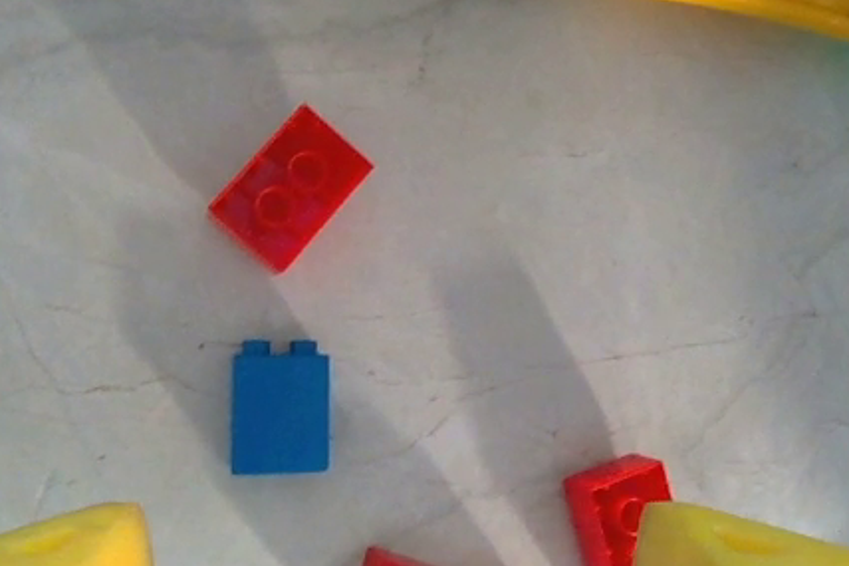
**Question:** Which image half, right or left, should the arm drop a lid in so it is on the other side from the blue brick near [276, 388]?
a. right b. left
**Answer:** a

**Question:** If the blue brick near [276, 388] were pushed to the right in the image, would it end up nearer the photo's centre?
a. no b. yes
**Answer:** b

